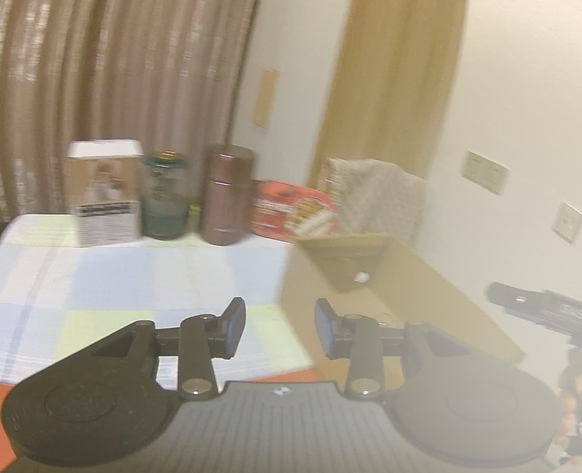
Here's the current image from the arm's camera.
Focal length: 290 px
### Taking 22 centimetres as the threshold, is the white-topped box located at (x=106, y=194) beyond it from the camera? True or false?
True.

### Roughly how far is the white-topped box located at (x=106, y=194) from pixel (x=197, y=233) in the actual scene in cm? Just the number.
22.0

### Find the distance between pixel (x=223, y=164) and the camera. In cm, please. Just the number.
52.5

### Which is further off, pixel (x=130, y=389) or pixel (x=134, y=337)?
pixel (x=134, y=337)

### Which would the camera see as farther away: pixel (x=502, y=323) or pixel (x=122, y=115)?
pixel (x=122, y=115)

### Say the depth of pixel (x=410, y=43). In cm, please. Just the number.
65.9

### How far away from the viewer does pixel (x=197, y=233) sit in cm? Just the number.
60.1

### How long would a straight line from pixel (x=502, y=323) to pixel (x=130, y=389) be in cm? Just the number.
99.2

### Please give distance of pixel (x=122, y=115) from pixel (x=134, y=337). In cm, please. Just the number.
142.9

